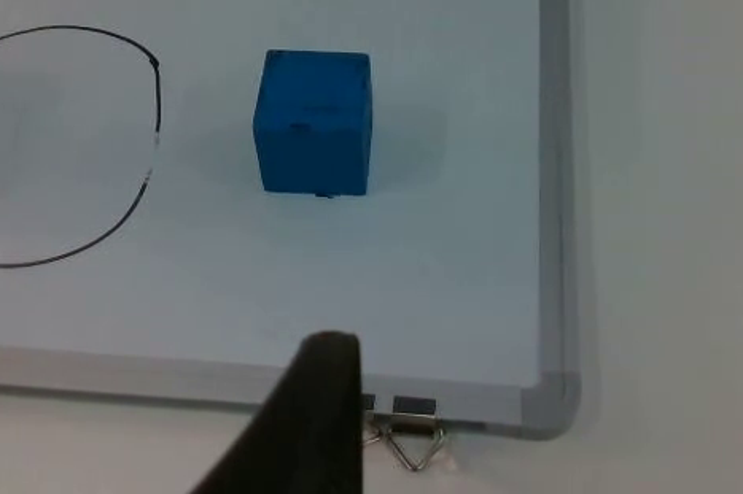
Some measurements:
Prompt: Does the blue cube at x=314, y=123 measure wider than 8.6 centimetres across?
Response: no

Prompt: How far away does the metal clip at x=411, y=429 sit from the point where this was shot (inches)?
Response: 15.6

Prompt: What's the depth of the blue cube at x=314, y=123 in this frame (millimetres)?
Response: 426

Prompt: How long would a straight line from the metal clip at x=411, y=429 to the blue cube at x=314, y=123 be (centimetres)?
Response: 13.6

